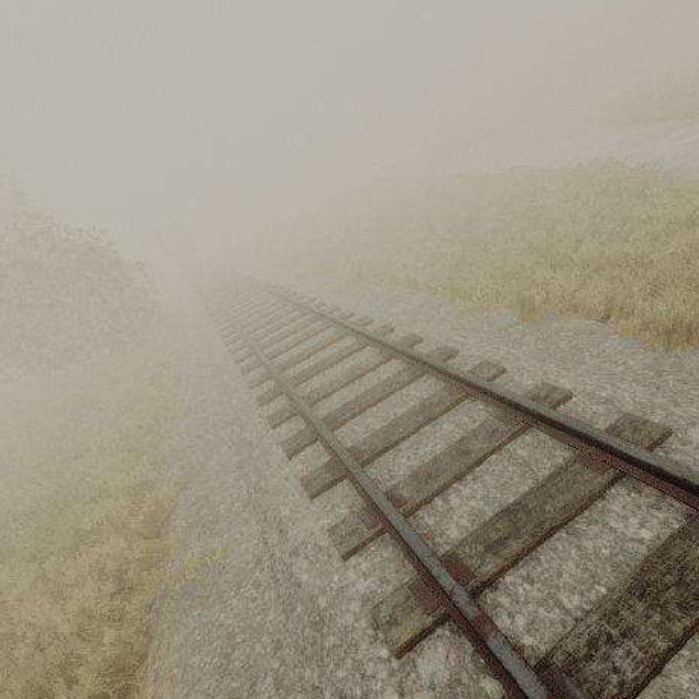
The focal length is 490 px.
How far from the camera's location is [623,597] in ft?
8.77

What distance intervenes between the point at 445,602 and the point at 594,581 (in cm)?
90

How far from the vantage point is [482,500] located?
12.7 feet

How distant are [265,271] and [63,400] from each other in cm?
1078

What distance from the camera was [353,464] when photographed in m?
4.67

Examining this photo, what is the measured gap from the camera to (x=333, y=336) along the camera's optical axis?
357 inches

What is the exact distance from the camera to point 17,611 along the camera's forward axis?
5.82 metres

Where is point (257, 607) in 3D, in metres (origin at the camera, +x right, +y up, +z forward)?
(-0.72, -2.05, 4.20)

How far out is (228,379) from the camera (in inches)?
385

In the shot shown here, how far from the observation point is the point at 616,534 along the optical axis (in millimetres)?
3081

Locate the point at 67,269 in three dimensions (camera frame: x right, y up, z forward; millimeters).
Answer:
(-9552, 2801, 17144)

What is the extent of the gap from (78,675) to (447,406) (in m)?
4.33

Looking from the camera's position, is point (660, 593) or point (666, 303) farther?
point (666, 303)

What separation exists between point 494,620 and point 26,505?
856 centimetres

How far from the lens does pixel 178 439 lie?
8.50m

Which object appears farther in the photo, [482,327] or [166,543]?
[482,327]

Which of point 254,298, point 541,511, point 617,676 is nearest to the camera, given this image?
point 617,676

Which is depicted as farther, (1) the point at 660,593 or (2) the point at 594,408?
(2) the point at 594,408

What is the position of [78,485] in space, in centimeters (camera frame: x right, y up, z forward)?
(-440, -217, 855)

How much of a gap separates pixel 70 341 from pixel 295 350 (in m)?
11.1

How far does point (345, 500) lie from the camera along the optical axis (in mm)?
4647

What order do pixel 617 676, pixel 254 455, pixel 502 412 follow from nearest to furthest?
pixel 617 676, pixel 502 412, pixel 254 455
